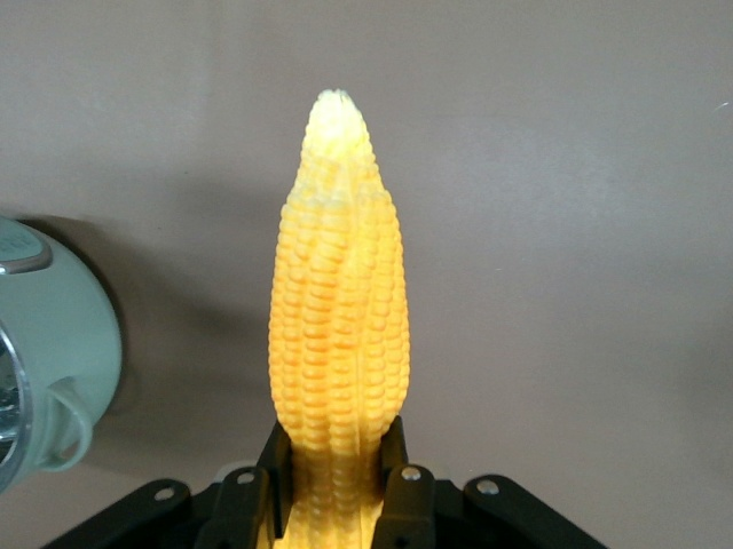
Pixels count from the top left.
> I want to know how far the point at [40, 423] is from the camera.
[A] 7.9 inches [B] 13.1 inches
[B]
> Which of these is closer to the viewer: the point at [575, 272] or the point at [277, 499]?
[A] the point at [277, 499] [B] the point at [575, 272]
[A]
> What's the spatial distance between the point at [277, 499] and the point at [406, 125]?
[A] 27.6 inches [B] 13.5 inches
[B]
